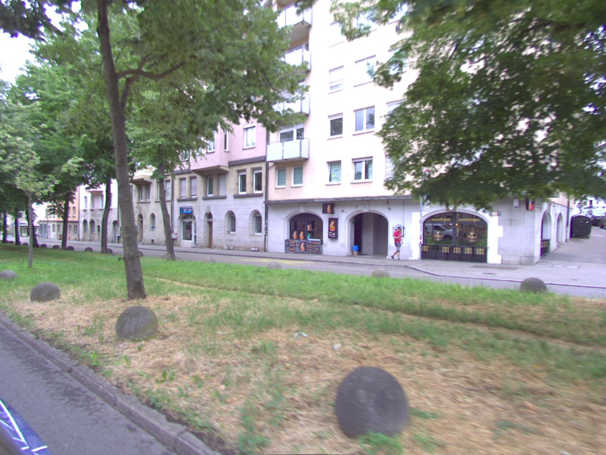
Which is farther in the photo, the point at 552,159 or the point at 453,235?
the point at 453,235

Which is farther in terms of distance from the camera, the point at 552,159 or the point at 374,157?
the point at 374,157

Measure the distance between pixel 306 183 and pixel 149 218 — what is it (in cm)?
2254

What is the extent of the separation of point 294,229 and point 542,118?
2118cm

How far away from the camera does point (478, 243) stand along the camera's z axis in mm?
21352

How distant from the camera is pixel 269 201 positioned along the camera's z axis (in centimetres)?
2570

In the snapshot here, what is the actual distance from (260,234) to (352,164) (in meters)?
9.41

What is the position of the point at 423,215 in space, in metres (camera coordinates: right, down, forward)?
(6.06, -0.59, 18.94)

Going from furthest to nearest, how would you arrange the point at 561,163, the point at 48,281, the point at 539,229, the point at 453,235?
the point at 453,235, the point at 539,229, the point at 48,281, the point at 561,163

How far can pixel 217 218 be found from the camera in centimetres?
3091

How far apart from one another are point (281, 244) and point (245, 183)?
771cm

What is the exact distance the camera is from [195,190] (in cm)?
3376

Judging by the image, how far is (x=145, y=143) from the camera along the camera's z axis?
18.4 meters

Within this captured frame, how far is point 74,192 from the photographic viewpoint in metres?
24.5

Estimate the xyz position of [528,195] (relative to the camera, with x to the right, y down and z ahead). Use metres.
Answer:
(3.20, -0.44, 5.32)

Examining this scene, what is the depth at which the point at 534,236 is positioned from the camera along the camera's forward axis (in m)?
15.6

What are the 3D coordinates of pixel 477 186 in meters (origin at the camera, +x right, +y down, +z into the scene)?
(2.40, -0.55, 5.16)

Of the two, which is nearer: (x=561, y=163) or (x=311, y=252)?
(x=561, y=163)

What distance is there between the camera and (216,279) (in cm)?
927

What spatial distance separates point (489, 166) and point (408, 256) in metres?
14.6

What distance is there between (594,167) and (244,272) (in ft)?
25.7

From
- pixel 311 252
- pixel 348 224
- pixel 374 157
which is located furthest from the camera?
pixel 311 252

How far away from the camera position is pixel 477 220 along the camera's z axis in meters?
17.5
